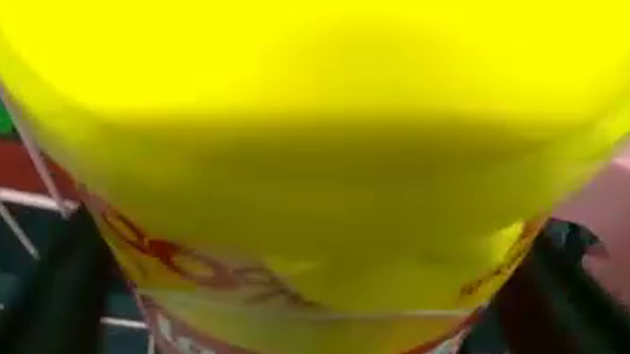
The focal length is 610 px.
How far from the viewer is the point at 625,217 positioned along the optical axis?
0.575ft

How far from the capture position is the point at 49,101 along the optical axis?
0.05 meters

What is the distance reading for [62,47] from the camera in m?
0.05

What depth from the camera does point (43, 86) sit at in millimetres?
50

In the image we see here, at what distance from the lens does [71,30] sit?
51 mm

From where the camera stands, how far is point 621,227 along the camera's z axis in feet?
0.58
